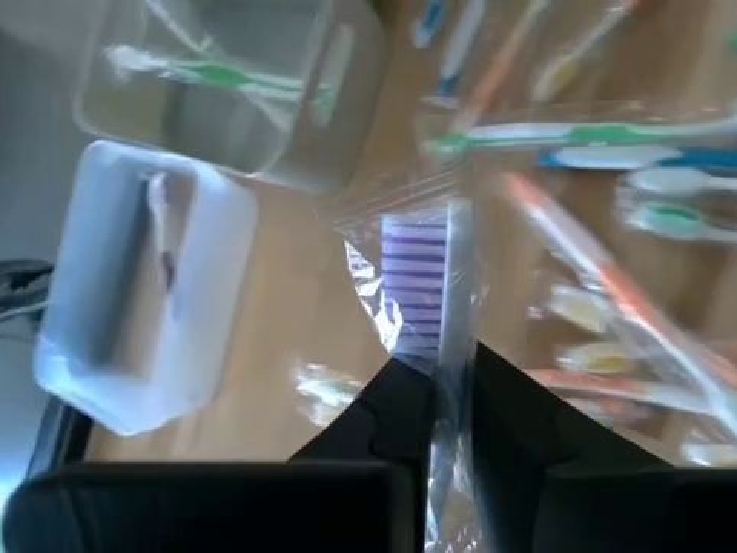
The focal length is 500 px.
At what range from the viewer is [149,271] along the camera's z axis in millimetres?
408

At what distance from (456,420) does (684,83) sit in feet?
0.825

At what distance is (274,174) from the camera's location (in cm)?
27.8

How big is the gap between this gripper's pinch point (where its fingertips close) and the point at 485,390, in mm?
30

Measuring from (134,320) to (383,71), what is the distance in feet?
0.888

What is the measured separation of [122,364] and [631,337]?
364mm

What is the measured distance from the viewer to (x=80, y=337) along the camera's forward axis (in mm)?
405

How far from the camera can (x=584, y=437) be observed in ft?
0.206

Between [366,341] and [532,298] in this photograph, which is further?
[366,341]

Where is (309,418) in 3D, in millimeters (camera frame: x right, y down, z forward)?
(-38, 93, 329)

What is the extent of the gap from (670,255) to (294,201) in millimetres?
239

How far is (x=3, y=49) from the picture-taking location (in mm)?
2243

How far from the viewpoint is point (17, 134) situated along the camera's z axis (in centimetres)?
211.9

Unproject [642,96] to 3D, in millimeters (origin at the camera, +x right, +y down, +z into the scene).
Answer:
(147, -97, 258)

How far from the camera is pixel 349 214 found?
335 millimetres

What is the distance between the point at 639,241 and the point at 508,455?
8.78 inches

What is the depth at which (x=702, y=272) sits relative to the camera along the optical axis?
23.5cm

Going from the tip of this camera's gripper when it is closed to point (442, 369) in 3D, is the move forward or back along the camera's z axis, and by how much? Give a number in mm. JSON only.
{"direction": "back", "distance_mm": 21}

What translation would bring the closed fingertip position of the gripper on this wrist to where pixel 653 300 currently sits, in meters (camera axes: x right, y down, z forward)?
(0.129, -0.008, 0.136)

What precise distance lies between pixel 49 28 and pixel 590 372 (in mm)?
2564

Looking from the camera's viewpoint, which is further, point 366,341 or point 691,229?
point 366,341

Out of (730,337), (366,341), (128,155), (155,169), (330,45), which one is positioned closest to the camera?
(730,337)

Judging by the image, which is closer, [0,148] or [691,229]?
[691,229]

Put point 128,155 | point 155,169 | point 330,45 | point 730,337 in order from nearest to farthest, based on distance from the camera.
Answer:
point 730,337, point 330,45, point 128,155, point 155,169

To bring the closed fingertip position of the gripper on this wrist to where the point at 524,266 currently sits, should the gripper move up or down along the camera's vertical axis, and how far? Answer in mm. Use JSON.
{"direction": "up", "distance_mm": 26}

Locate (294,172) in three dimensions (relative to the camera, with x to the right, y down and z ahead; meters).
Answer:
(-0.042, -0.059, 0.286)

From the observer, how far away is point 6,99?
7.195 ft
